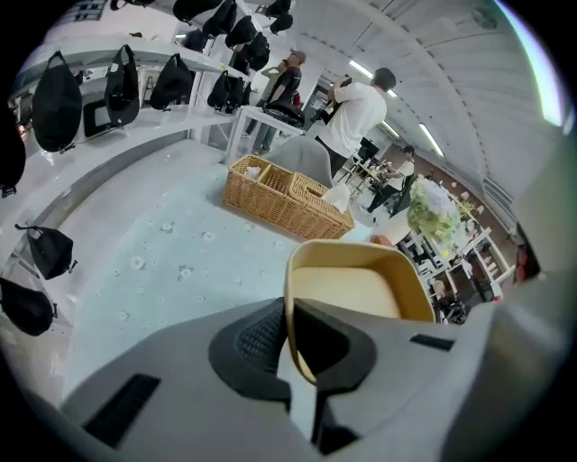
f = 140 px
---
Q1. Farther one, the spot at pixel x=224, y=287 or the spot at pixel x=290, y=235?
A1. the spot at pixel x=290, y=235

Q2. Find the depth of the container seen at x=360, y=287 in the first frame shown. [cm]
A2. 14.8 centimetres

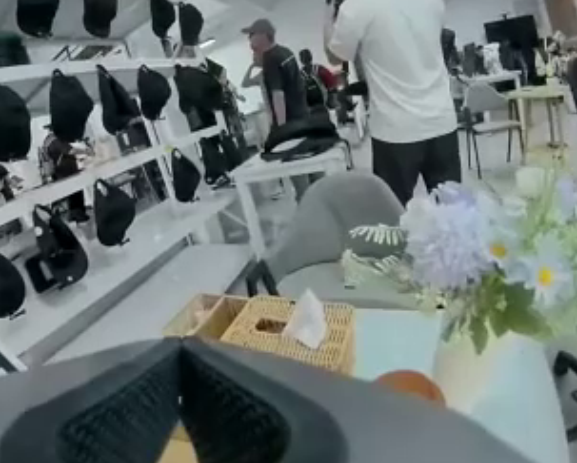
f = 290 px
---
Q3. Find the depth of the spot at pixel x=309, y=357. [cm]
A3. 38.1 centimetres

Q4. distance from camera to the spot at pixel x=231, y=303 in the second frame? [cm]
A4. 54.5 centimetres

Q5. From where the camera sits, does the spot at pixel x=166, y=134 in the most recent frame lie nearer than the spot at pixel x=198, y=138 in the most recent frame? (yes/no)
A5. no

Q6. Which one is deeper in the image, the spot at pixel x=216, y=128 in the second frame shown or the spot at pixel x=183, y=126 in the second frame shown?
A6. the spot at pixel x=183, y=126 in the second frame shown

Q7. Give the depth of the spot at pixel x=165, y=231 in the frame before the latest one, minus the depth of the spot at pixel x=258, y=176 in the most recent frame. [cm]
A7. -135.1 centimetres

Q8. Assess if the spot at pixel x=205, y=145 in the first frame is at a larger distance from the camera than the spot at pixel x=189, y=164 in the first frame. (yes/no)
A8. yes

